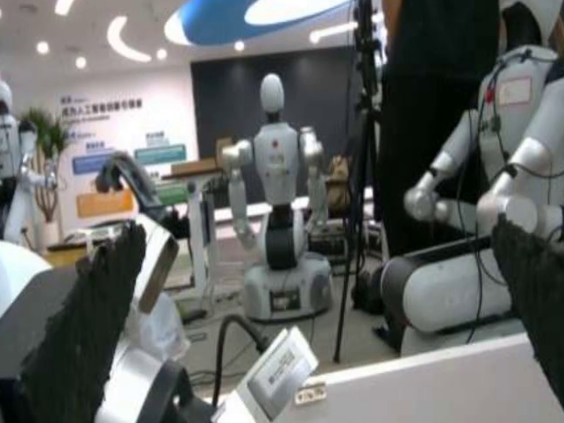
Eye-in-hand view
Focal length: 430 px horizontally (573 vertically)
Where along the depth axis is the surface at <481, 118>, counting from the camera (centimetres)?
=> Depth: 132.3 centimetres.
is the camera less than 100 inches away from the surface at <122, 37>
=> no
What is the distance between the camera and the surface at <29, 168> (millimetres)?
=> Maybe 2818 millimetres.
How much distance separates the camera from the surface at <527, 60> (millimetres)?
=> 1216 millimetres, roughly.
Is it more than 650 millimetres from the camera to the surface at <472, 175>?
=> yes
